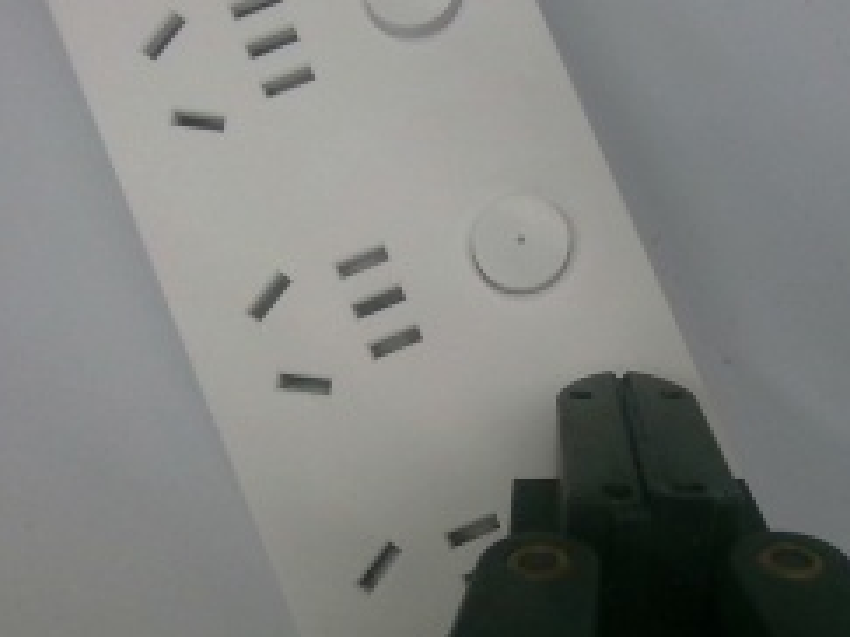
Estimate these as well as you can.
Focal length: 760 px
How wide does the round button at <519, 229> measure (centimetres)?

1.3 centimetres

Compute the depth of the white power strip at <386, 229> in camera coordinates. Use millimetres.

108 millimetres

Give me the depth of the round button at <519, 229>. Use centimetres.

10.8 centimetres

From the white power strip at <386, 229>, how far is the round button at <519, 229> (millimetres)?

19 millimetres

